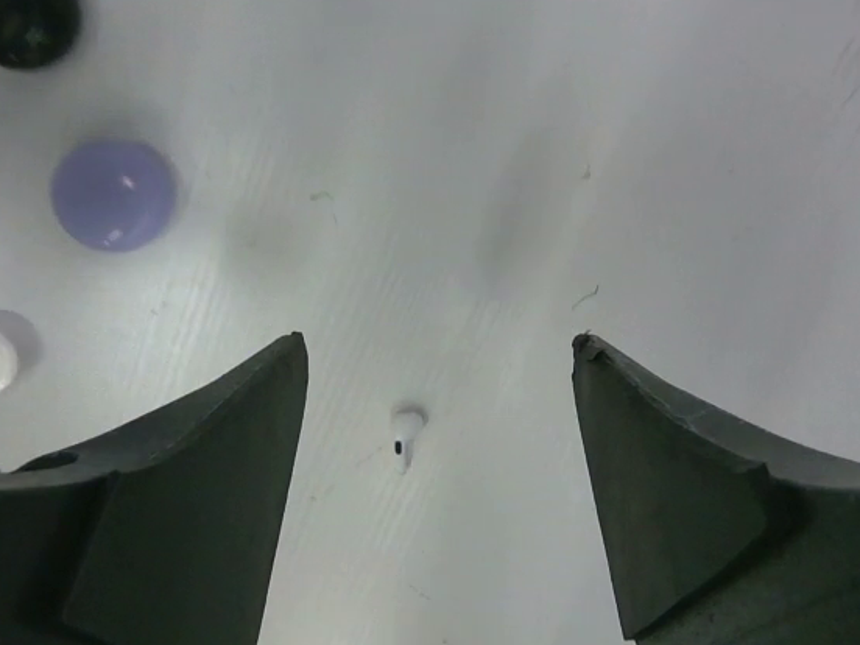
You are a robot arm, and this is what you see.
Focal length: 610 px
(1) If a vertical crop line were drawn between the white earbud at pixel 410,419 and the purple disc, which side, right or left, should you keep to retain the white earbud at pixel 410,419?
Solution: Right
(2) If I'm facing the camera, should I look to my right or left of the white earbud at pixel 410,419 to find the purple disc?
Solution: Right
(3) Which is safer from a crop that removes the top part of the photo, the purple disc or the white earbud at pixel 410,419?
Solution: The white earbud
